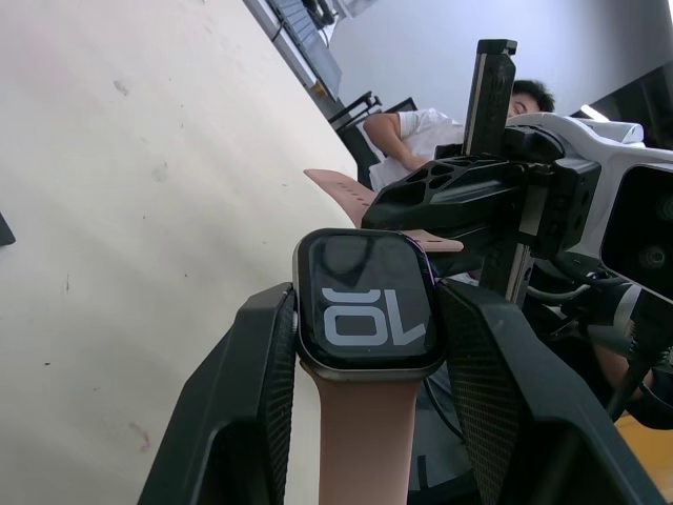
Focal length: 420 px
What's the front-to-back distance from the watch at pixel <367, 303> to the surface at <45, 302>, relative to the camera?
Roughly 4.6cm.
Does the camera see the surface at <572, 145> at a greater distance than the surface at <182, 237>? Write 1 for yes and 0 for no.
0
Could you tell me how far apart the surface at <156, 239> and the watch at pixel <367, 303> really are?
Roughly 13.9cm.
Could you check if the surface at <118, 110> is closer to the camera than 40cm? Write 1 for yes and 0 for no.
1
For the log: distance between the surface at <118, 110> and the surface at <146, 374>?
Roughly 14.1cm.
Need to know the nearer one: the surface at <162, 57> or the surface at <146, 374>.
The surface at <146, 374>.
Does the surface at <156, 239> lie beyond 30cm of the camera? Write 1 for yes and 0 for no.
0
